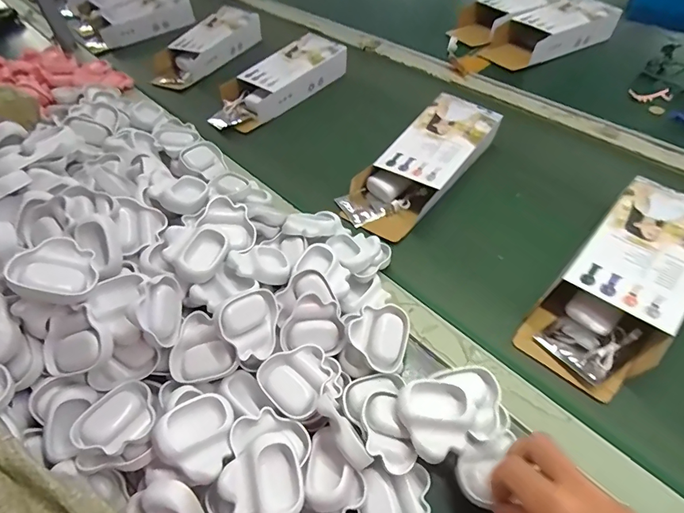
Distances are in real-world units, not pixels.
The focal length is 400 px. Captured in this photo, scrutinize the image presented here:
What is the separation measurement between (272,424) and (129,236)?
0.236 m

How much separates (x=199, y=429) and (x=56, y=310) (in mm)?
160

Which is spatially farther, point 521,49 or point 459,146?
point 521,49

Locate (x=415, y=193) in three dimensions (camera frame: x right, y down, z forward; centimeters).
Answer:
(9.7, -8.5, 54.8)

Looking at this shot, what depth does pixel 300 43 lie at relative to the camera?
28.36 inches

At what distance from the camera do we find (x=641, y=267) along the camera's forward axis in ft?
1.335

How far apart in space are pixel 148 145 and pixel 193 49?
0.318m

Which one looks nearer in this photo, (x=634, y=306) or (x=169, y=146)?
(x=634, y=306)

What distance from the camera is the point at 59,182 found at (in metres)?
0.408

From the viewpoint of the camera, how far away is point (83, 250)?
35.2cm

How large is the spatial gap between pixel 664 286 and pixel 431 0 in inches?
83.33

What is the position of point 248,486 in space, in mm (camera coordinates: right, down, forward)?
(-72, 175, 303)

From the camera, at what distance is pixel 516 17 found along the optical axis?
0.736 m

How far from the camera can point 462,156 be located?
1.702 ft

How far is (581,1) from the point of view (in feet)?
2.487

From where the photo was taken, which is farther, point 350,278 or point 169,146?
point 169,146

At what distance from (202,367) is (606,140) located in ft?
2.040

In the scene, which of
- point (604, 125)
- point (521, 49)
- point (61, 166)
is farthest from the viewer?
point (521, 49)

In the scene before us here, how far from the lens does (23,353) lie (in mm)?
334

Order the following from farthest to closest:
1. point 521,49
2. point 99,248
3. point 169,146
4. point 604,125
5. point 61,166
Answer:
point 521,49
point 604,125
point 169,146
point 61,166
point 99,248

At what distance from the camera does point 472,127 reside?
556mm

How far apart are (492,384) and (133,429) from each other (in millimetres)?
305

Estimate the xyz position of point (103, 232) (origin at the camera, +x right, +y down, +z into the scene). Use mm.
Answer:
(-225, -23, 371)
